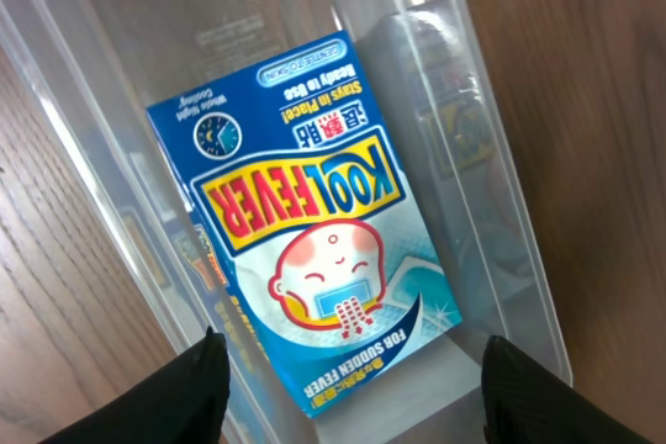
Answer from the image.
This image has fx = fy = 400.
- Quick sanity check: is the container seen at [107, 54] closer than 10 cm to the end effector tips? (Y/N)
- N.
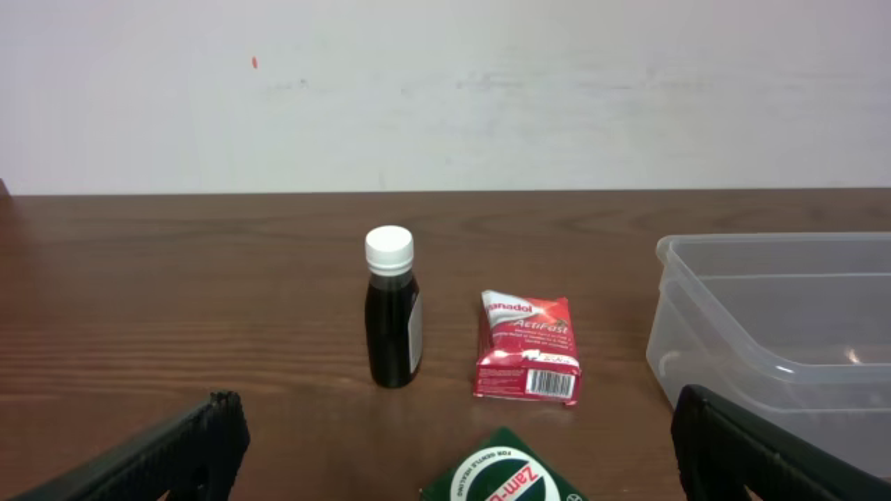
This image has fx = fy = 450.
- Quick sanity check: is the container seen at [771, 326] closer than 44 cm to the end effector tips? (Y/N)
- Y.
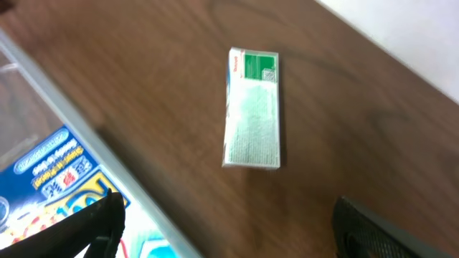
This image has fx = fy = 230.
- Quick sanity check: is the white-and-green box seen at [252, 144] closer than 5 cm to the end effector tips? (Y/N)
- N.
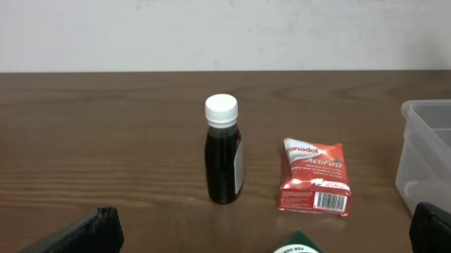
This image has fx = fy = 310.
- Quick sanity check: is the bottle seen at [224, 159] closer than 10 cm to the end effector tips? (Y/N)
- N.
